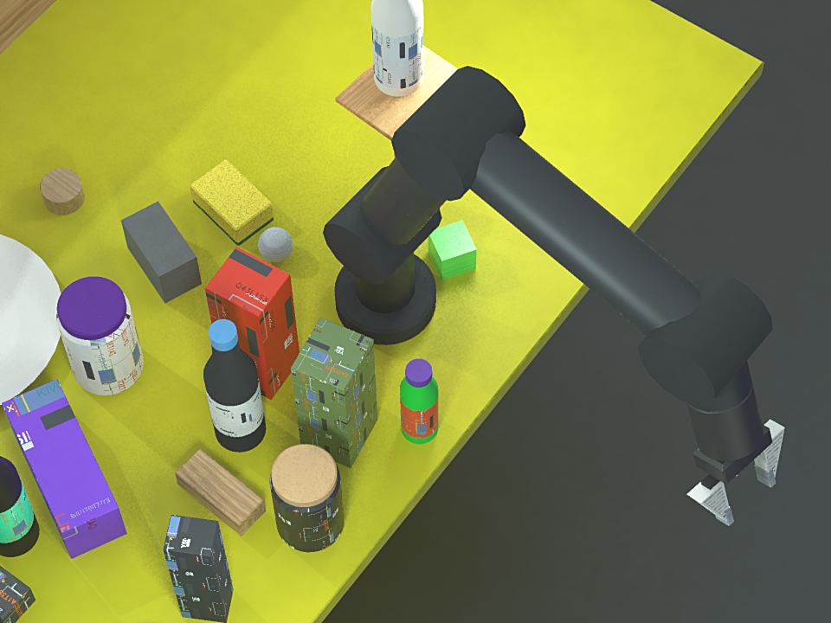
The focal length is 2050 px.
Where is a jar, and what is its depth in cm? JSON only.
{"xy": [99, 336], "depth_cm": 230.9}
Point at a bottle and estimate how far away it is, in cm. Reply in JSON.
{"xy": [233, 391], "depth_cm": 226.3}
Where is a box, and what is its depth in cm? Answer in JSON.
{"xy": [336, 390], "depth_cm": 221.9}
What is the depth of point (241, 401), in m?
2.284
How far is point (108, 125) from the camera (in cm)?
262.4
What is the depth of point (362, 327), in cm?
243.2
